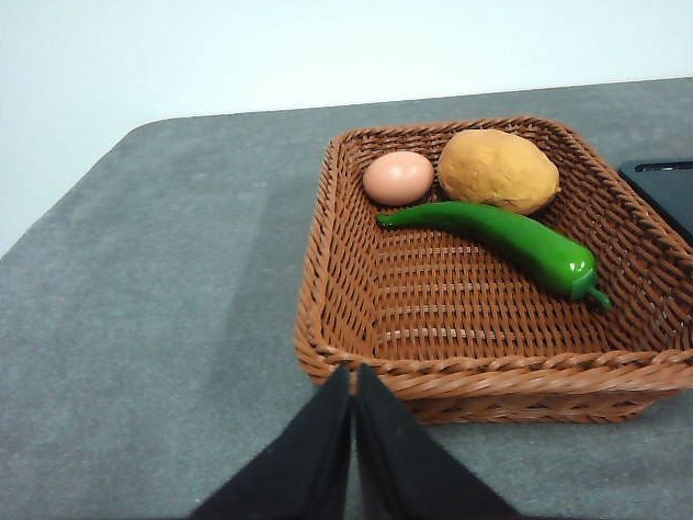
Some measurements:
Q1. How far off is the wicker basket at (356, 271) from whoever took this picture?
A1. 31.1 centimetres

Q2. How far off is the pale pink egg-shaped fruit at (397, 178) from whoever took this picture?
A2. 39.2 centimetres

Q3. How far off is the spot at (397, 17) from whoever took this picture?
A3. 63.6 centimetres

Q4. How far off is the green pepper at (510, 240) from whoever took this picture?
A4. 31.6 centimetres

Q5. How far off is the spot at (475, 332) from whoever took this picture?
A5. 28.6 centimetres

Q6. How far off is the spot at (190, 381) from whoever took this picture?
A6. 28.2 centimetres

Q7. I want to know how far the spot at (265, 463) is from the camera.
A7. 8.0 centimetres

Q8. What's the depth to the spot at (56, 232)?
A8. 44.2 centimetres

